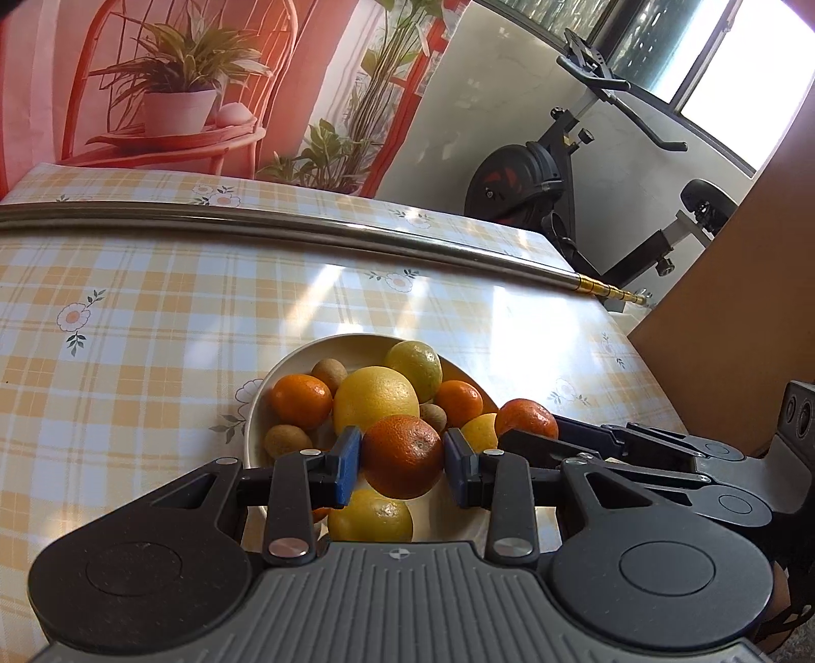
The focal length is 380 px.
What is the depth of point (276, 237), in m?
0.363
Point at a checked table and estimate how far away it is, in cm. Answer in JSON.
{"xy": [128, 332], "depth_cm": 23.4}
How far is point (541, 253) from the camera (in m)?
0.637
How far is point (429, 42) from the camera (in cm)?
75.4
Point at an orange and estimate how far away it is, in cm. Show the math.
Pixel: (404, 455)
Opposite edges: (402, 414), (402, 500)
Span in the image = 500 − 414 = 86 px
Real span ≈ 3.2 cm
Depth = focal length × real span ÷ span in the image = 380 × 3.2 ÷ 86 = 14.1 cm
